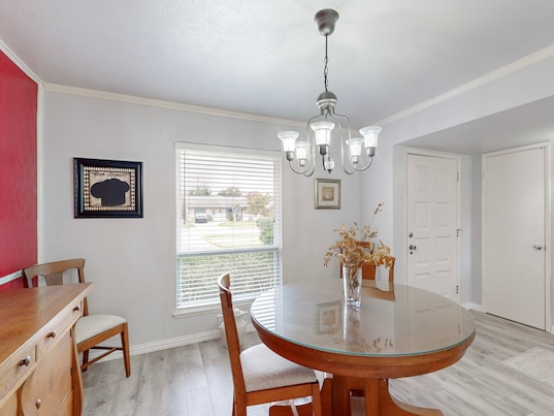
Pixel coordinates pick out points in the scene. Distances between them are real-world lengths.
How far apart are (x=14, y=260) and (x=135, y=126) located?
1439mm

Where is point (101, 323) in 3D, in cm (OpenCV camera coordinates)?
(-134, 89, 237)

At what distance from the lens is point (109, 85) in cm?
266

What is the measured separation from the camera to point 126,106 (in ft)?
9.51

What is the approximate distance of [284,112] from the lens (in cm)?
322

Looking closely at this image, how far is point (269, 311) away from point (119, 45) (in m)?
1.98

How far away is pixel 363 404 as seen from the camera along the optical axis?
4.89 feet

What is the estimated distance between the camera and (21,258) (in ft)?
7.62

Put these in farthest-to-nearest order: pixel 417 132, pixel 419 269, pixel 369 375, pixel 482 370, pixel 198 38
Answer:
pixel 419 269 → pixel 417 132 → pixel 482 370 → pixel 198 38 → pixel 369 375

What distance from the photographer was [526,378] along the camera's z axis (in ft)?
7.20

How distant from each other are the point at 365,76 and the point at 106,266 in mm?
2815

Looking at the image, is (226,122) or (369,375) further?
(226,122)

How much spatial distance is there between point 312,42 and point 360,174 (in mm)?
2272

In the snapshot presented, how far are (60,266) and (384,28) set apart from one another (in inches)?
117

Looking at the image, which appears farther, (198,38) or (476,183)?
(476,183)

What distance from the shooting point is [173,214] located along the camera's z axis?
9.99ft

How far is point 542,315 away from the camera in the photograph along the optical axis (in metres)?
3.13

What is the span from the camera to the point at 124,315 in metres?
2.86

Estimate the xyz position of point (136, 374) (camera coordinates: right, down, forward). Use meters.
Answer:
(-1.15, 1.37, 2.51)

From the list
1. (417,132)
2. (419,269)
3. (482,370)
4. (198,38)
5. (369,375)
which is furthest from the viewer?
(419,269)

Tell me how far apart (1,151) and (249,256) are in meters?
2.17

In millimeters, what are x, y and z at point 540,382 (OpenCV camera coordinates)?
(2039, 1350, 2133)

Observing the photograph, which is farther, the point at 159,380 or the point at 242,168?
the point at 242,168
